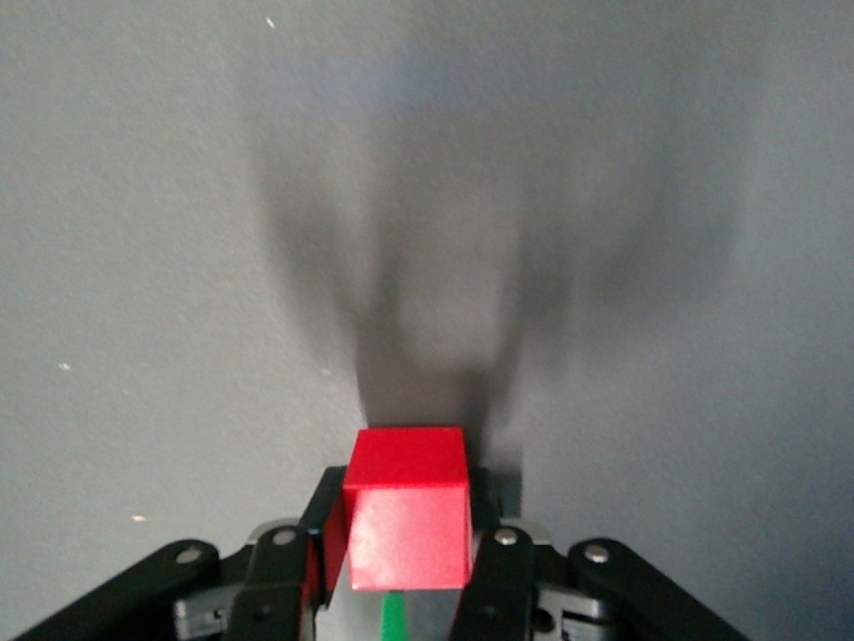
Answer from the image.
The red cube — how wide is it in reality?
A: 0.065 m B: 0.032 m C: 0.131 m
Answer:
B
